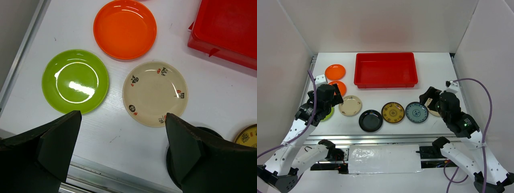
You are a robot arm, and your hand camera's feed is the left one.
Along the gripper's pointing direction, the yellow patterned plate @ (248, 136) lies ahead of the fingertips by 8.5 cm.
For the fingertips to be even with the green plate @ (75, 81), the arm must advance 17.8 cm.
The cream plate @ (155, 93) lies to the gripper's right.
